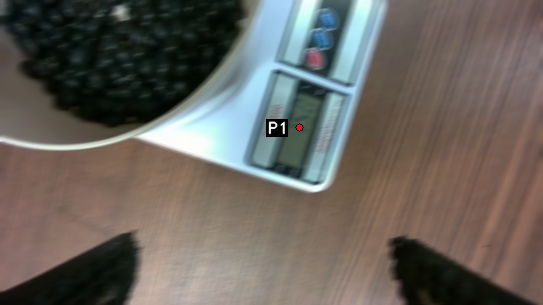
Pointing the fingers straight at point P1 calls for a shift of 1.9 cm right and 0.4 cm up.
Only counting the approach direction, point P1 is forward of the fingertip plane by 10.8 cm.
